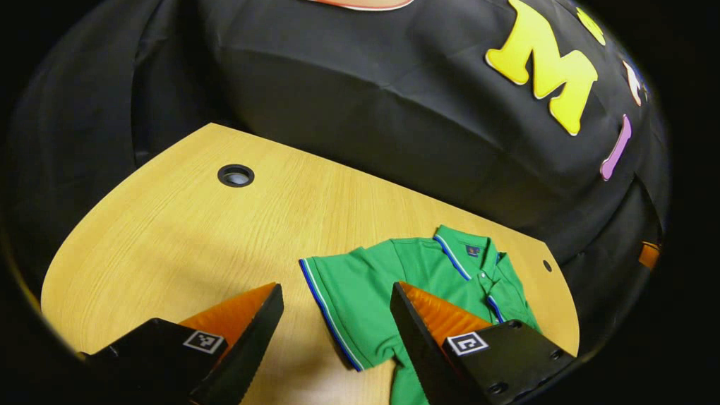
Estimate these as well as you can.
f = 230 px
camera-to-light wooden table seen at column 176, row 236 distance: 7.0 inches
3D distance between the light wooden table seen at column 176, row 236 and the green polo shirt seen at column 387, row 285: 9.7 inches
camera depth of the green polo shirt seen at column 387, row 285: 9.8 inches
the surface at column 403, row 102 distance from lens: 14.2 inches
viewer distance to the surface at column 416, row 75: 13.0 inches
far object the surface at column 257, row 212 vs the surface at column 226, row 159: The surface at column 226, row 159
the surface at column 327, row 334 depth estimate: 6.9 inches
